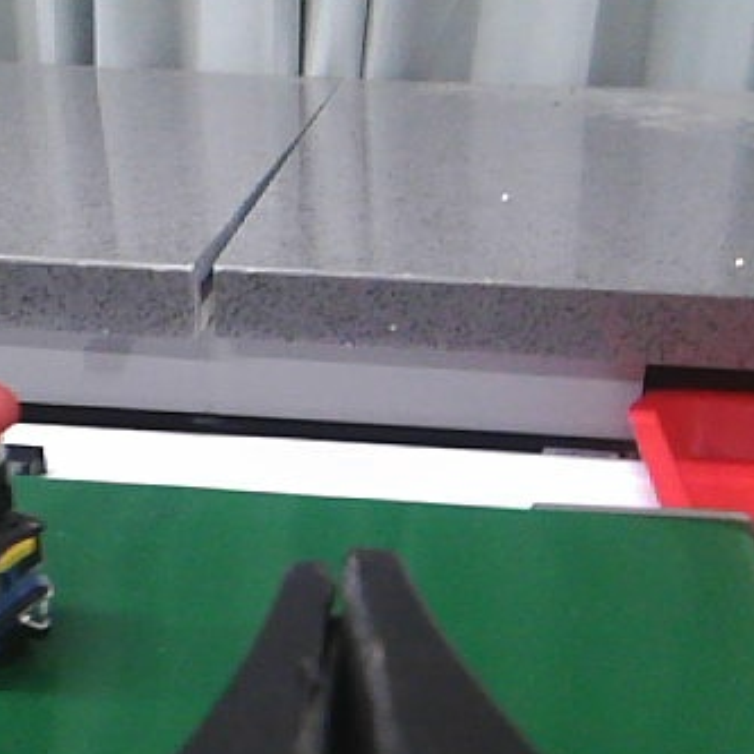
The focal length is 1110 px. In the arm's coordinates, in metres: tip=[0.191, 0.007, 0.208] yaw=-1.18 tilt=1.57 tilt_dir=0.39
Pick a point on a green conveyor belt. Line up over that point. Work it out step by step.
Green conveyor belt: at (632, 637)
Spot straight below the gripper: below the image
Gap right in the image ≈ 0.083 m
Gap up in the image ≈ 0.175 m
Image right, in the arm's axes = (cos(yaw), sin(yaw)) = (cos(-1.18), sin(-1.18)) = (0.381, -0.925)
Image up, in the arm's axes = (-sin(yaw), cos(yaw)) = (0.925, 0.381)
Move = gap right × image right + gap up × image up = 0.083 × (0.381, -0.925) + 0.175 × (0.925, 0.381) = (0.193, -0.010) m
Target = tip + move = (0.191, 0.007) + (0.193, -0.010) = (0.384, -0.003) m
Distance to move = √(0.193² + (-0.010)²) = 0.193 m
Lined up before moving (within 0.02 m)? 0.193 ≥ 0.02, so no
